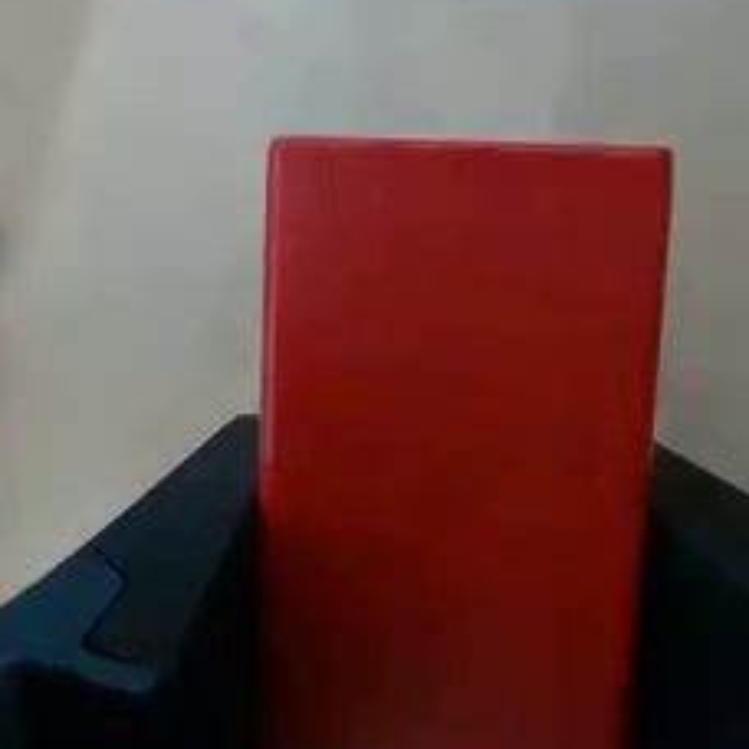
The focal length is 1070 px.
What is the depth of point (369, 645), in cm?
8.2
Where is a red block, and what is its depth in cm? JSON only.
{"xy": [468, 257], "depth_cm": 7.8}
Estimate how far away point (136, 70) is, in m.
0.214
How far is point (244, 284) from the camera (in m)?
0.216
